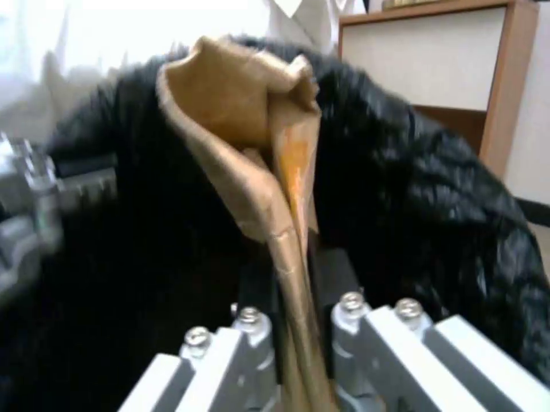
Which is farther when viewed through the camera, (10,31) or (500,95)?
(500,95)

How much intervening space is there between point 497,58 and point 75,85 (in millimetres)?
748

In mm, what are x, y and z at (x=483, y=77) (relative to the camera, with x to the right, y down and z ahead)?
(420, -189, 562)

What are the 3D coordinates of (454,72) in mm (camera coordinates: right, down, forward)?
(381, -207, 595)

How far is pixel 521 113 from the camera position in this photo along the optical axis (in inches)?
30.35

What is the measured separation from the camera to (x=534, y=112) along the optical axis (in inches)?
29.66

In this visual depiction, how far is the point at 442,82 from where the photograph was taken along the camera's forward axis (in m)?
0.614

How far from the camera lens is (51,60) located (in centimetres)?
38.1

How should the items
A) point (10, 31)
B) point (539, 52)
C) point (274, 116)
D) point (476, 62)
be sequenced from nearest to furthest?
1. point (274, 116)
2. point (10, 31)
3. point (476, 62)
4. point (539, 52)

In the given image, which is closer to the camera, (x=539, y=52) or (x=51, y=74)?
(x=51, y=74)

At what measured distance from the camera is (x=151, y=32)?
1.557 feet

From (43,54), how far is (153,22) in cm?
16.7

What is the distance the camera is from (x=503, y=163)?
78.0 cm

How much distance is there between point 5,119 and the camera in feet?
1.224

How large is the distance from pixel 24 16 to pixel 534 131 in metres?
1.103

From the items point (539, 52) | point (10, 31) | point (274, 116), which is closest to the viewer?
point (274, 116)

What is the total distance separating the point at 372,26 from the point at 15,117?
0.718 metres

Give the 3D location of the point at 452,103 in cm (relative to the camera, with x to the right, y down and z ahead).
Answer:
(38.8, -16.2, 60.9)

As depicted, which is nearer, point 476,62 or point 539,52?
point 476,62

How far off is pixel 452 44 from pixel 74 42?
0.689m

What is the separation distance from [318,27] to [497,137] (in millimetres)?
482

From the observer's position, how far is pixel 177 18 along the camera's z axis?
1.656 feet

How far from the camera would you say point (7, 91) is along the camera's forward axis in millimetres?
360
